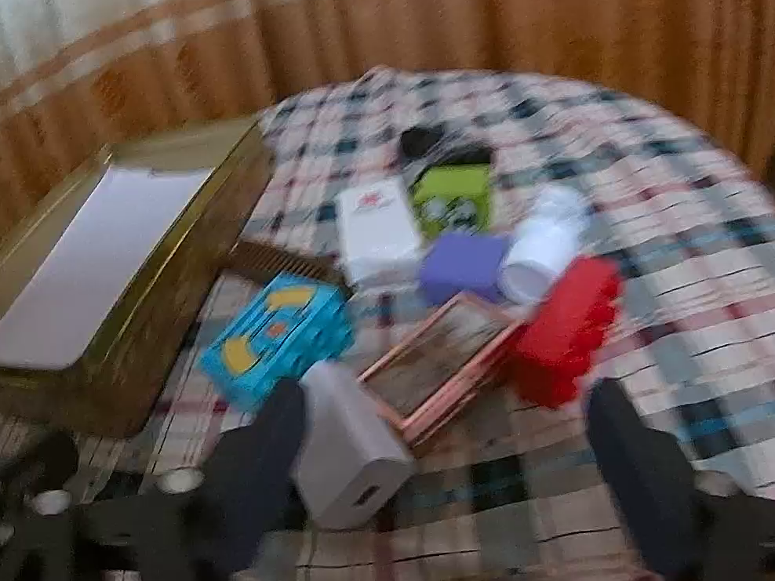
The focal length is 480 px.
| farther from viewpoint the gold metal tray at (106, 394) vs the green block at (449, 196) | The green block |
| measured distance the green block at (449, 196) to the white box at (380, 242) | 4.8 cm |
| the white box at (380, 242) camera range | 24.9 cm |
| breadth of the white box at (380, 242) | 4.2 cm |
